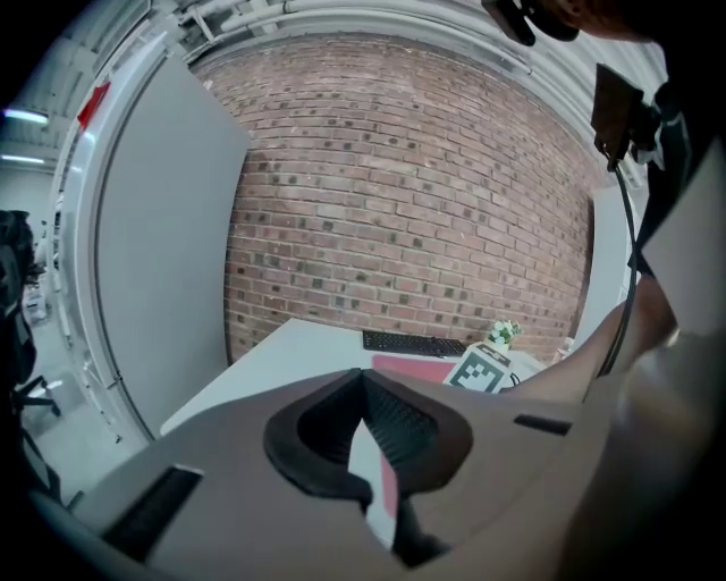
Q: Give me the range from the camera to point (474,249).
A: 64.2 cm, roughly.
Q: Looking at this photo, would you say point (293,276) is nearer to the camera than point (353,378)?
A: No
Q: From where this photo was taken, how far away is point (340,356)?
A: Somewhere near 49.0 cm.
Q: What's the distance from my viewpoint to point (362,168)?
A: I'd estimate 59.3 cm.
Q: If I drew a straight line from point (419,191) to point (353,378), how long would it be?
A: 71.9 cm or so.
